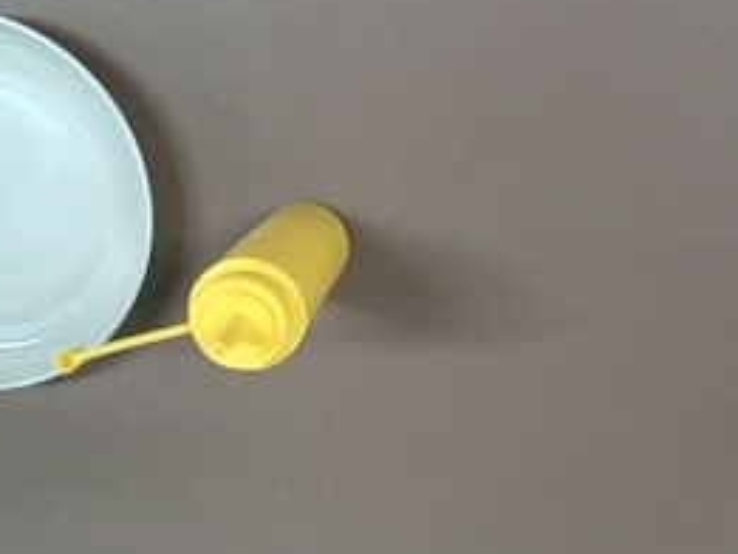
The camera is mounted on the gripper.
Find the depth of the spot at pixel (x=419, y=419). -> ~601 millimetres.
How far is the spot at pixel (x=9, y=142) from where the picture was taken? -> ~602 millimetres.
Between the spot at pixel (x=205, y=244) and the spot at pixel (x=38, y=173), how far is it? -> ~92 millimetres.
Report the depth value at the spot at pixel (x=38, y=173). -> ~603 millimetres.
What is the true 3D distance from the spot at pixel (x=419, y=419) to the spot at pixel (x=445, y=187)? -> ~129 millimetres.
